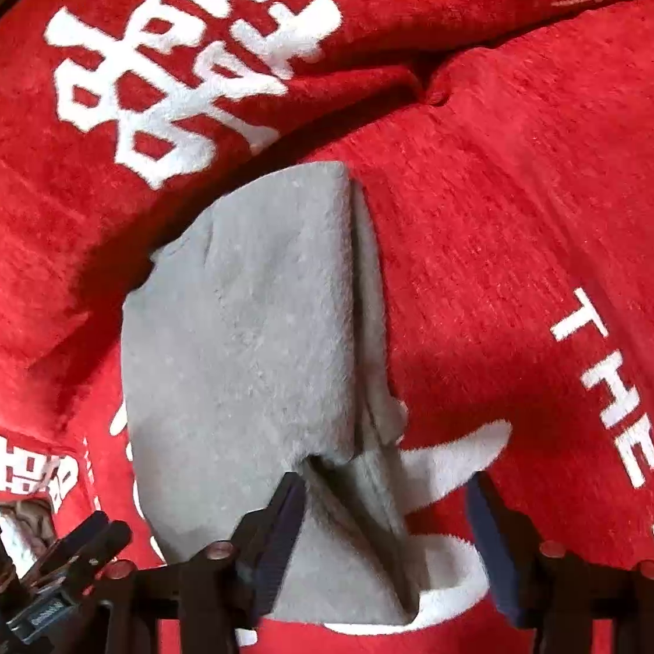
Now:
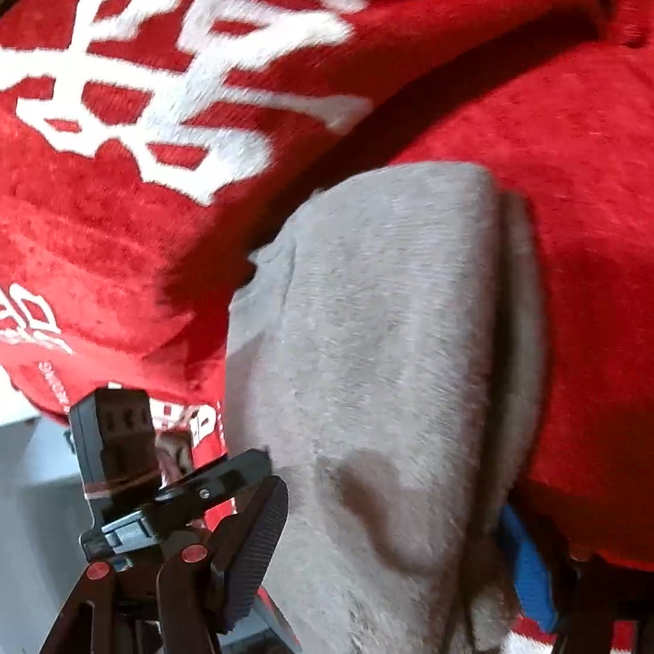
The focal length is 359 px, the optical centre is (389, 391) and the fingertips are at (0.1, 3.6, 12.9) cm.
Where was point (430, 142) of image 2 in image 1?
[306, 160]
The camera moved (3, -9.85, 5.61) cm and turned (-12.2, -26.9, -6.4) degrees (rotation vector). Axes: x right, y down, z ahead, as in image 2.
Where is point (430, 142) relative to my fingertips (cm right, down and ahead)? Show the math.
Match in image 1: (306, 160)
Lens distortion: too large to triangulate
Estimated depth ≈ 11.2 cm
Right of the camera ≈ 1.6 cm
Down from the camera ≈ -9.5 cm
From the fingertips = (right, down, depth) − fingertips = (1.6, -9.5, 11.2) − (0.1, 3.6, 12.9) = (1.5, -13.1, -1.7) cm
Between the fingers? no
